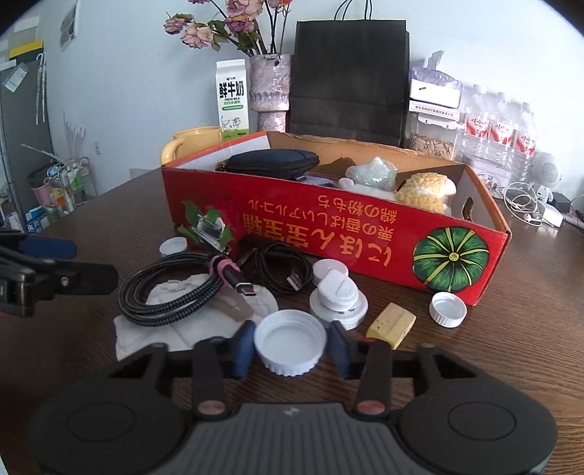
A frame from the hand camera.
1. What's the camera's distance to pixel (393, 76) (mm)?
413
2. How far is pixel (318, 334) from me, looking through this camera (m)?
0.141
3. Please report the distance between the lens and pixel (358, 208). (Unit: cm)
18.8
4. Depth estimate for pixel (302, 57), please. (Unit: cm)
47.6
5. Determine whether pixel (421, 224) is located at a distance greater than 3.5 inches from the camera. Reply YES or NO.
YES
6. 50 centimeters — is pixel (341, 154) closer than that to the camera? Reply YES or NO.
YES
